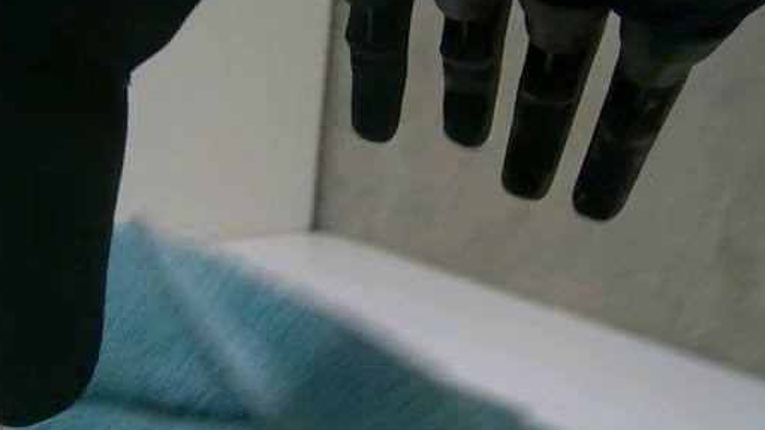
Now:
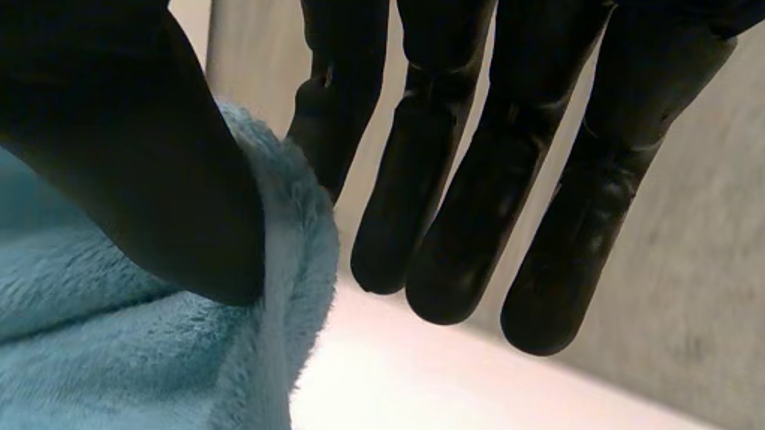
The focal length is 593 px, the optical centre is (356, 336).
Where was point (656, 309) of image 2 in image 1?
out of view
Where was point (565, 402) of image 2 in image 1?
out of view
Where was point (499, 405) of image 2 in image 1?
[710, 429]
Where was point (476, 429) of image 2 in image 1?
out of view
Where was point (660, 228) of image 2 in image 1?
out of view
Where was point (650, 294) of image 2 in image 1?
out of view
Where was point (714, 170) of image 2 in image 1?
out of view
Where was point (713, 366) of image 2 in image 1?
out of view
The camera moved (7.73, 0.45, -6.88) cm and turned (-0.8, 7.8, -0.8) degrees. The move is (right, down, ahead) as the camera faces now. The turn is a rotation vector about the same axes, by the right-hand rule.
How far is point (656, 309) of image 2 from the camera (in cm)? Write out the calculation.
In image 1: out of view, so can't triangulate
Depth by eye: about 62.2 cm
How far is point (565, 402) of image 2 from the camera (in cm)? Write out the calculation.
In image 1: out of view, so can't triangulate
Depth by eye: about 60.1 cm
